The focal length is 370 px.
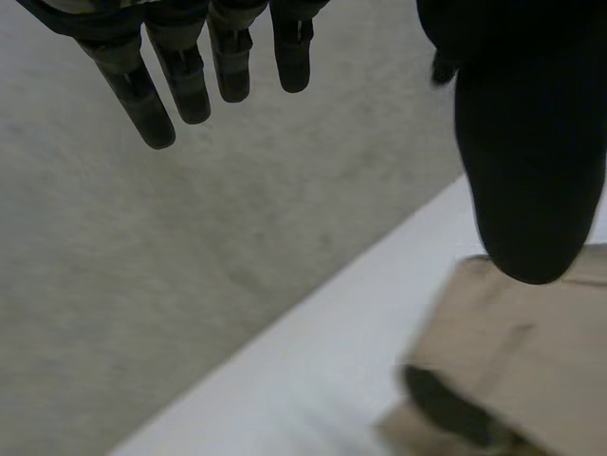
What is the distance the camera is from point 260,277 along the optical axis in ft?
2.086

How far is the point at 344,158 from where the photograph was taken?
71.5 cm

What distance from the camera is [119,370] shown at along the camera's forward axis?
551 mm

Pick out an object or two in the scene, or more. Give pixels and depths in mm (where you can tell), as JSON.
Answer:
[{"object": "grey wall", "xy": [190, 246], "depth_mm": 603}, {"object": "white bench", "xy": [314, 370]}, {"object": "folded tan shorts", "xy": [532, 370]}]

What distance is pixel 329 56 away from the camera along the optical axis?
0.726m

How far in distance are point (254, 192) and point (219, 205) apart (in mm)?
65

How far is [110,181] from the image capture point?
57.5cm

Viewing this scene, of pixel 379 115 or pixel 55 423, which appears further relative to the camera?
pixel 379 115

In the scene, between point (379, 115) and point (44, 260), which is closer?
point (44, 260)

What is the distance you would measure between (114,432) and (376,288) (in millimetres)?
451

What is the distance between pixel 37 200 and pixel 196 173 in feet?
0.760

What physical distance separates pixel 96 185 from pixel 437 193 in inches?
25.17

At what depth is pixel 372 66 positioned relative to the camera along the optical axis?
0.758 meters

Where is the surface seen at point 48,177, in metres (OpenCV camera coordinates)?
(-0.379, -0.080, 0.547)

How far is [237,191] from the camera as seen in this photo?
2.098ft

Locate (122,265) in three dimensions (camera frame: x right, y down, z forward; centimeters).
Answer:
(-27.8, 5.3, 56.8)

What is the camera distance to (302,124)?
692mm
